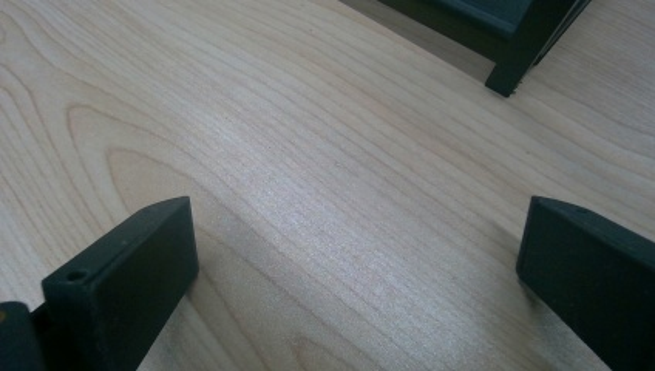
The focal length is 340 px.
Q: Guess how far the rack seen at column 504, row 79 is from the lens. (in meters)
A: approximately 0.157 meters
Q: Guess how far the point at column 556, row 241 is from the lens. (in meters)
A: approximately 0.081 meters
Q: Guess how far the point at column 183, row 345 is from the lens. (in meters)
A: approximately 0.112 meters
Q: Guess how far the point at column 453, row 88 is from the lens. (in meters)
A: approximately 0.165 meters
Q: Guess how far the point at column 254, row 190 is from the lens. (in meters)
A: approximately 0.139 meters
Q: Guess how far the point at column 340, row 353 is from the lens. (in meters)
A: approximately 0.111 meters
